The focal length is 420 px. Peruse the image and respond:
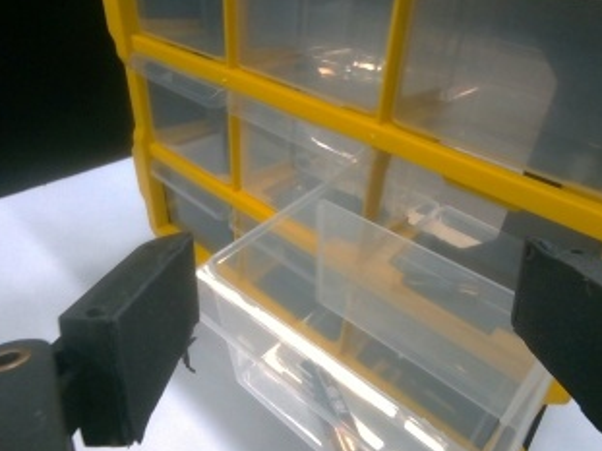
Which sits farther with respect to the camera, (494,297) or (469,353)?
(469,353)

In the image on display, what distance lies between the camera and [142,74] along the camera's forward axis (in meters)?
0.342

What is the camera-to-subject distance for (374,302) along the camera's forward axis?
20.7 centimetres

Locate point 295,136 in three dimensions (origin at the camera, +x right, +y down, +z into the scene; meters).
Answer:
(-0.003, -0.054, 0.255)

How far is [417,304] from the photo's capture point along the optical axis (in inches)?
7.46

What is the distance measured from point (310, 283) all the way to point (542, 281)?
0.479 feet

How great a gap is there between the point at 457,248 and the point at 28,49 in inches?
24.27

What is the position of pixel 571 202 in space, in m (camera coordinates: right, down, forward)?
(0.109, -0.009, 0.165)

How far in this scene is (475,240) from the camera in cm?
20.7

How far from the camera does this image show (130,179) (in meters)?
0.579

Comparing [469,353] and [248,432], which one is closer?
[469,353]

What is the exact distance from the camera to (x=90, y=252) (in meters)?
0.452

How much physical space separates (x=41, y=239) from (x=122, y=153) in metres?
0.256

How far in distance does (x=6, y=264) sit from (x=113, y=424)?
0.452 meters

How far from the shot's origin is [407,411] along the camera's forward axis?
0.371 ft

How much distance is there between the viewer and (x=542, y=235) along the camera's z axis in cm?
18.2

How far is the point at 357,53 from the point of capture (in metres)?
0.219

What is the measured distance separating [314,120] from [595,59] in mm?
138

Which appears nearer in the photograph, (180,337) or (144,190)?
(180,337)

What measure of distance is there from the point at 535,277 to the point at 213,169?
29.6 centimetres

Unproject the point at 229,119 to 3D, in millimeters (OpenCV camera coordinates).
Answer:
(-51, -76, 304)

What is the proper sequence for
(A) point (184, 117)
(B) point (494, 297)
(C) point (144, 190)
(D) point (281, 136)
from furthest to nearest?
1. (C) point (144, 190)
2. (A) point (184, 117)
3. (D) point (281, 136)
4. (B) point (494, 297)

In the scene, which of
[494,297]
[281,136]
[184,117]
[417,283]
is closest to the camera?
[494,297]
